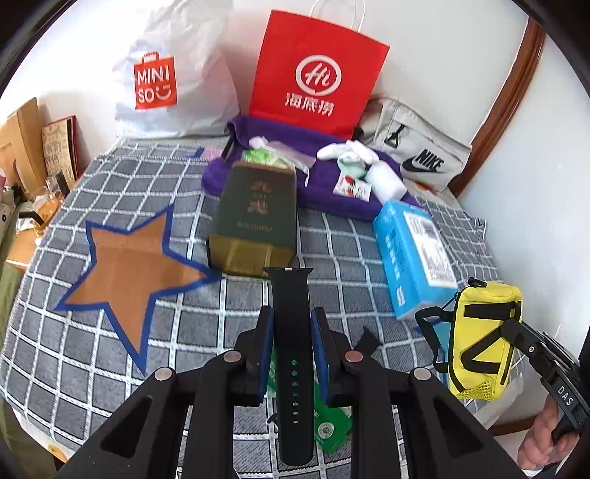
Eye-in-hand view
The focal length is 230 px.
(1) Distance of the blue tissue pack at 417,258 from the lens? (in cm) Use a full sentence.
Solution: The z-distance from the camera to the blue tissue pack at 417,258 is 24 cm.
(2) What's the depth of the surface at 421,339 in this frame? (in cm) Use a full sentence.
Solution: From where the picture was taken, the surface at 421,339 is about 24 cm away.
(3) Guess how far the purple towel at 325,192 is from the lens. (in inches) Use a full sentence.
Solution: In this image, the depth of the purple towel at 325,192 is roughly 12 in.
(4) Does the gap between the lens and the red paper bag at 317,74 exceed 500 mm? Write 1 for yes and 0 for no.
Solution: 0
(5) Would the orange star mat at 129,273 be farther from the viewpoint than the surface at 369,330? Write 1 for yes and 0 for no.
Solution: 0
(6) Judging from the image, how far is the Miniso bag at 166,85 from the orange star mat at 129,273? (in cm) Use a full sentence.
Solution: The distance of the Miniso bag at 166,85 from the orange star mat at 129,273 is about 29 cm.
